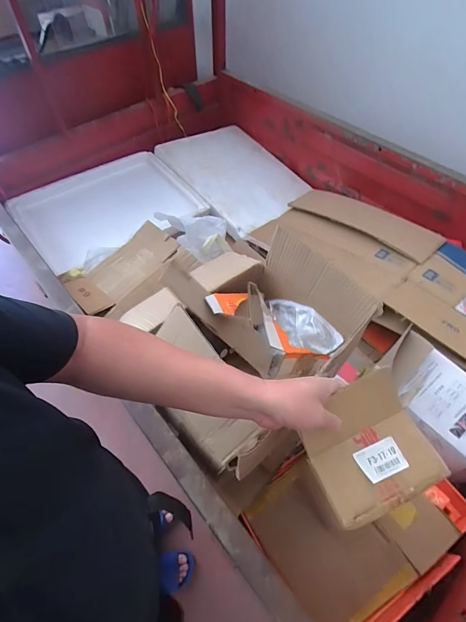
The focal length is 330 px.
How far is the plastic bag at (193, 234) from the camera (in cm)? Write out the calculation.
Endpoints: (155, 218), (227, 222)
Physical span ≈ 22.0 cm
Span in the image = √((227 − 155)² + (222 − 218)²) = 72 px
Depth = focal length × physical span ÷ span in the image = 330 × 22.0 ÷ 72 = 100.8 cm
